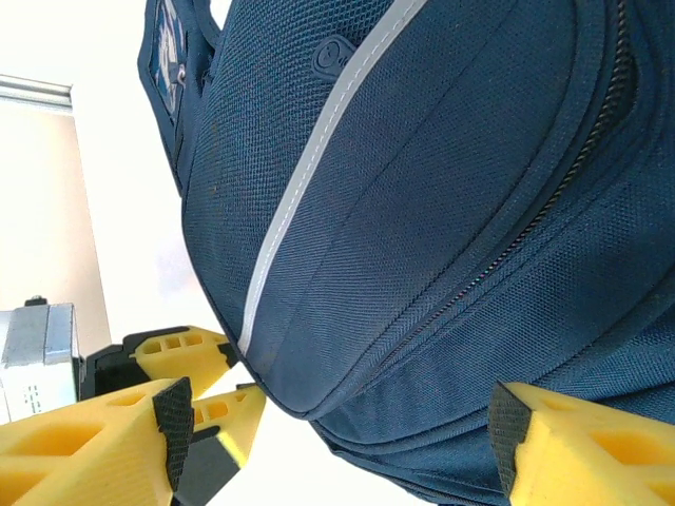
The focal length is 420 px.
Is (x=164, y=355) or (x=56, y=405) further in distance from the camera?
(x=164, y=355)

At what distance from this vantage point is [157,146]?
1.591 feet

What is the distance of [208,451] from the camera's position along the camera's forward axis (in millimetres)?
204

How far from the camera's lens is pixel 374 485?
0.968ft

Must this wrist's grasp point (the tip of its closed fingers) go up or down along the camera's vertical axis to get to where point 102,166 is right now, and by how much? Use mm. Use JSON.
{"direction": "up", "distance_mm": 163}

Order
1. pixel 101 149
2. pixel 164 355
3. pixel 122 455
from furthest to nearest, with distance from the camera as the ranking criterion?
pixel 101 149
pixel 164 355
pixel 122 455

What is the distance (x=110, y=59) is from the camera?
1.842ft

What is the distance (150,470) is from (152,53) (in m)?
0.33

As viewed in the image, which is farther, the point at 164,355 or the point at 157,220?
the point at 157,220

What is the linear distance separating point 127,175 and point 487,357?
546 millimetres

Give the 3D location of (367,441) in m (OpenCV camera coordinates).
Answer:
(0.015, 0.091, 0.199)

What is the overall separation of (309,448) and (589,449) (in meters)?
0.31

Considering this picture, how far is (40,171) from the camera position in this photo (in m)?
0.69

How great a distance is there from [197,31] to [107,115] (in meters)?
0.42

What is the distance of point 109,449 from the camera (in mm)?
63

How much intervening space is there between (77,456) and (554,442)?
0.07 metres

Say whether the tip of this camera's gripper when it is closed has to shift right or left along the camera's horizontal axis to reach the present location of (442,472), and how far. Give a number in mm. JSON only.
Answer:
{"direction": "right", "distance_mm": 48}

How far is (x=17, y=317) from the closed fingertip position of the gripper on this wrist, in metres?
0.17

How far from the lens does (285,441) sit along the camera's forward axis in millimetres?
363

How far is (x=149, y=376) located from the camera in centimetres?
24.5

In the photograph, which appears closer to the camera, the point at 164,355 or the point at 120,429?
the point at 120,429

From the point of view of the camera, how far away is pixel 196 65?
246mm

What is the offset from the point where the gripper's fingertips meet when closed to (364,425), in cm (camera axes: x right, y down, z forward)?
(1.2, 4.9, 10.4)

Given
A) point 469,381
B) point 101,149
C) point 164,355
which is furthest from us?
point 101,149

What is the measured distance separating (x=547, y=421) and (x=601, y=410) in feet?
0.04

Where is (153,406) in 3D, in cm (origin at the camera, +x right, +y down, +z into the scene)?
(-3.4, 2.9, 7.7)

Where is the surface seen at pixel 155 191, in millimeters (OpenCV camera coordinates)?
(-216, -74, 497)
